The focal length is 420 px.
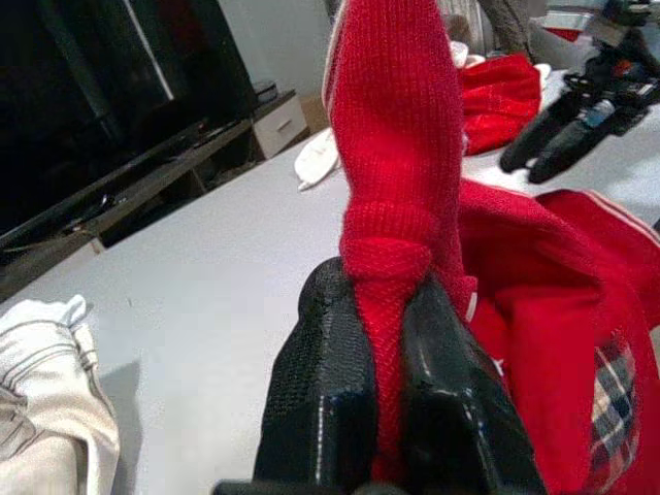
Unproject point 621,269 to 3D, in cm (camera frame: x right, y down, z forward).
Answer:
(20.6, 1.6, 29.4)

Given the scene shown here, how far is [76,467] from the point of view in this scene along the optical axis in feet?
0.840

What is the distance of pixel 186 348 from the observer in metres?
0.415

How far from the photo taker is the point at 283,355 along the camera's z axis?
6.7 centimetres

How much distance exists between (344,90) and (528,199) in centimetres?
19.5

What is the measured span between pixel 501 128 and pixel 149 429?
53.3 cm

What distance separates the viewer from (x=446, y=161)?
77 mm

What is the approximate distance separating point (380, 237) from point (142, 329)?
47.5 cm

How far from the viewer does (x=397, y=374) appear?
6.2 cm

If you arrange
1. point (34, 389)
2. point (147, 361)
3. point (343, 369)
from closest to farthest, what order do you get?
1. point (343, 369)
2. point (34, 389)
3. point (147, 361)

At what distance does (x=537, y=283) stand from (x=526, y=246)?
0.027 meters

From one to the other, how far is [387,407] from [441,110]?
0.051 meters

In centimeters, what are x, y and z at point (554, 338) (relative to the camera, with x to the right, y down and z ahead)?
(12.7, 5.2, 23.7)

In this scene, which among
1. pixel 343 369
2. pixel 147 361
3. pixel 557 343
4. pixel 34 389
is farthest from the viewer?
pixel 147 361

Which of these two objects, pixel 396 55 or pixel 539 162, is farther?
pixel 539 162

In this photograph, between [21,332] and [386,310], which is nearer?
[386,310]

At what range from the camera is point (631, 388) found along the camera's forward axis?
229 millimetres

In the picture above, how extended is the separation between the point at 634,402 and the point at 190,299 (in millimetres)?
433

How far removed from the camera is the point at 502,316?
0.264m

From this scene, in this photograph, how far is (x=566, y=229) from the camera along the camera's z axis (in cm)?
23.9

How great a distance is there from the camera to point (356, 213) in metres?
0.074

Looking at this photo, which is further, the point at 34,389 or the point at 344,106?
the point at 34,389

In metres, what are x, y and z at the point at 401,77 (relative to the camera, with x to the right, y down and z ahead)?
(0.012, -0.030, 0.073)
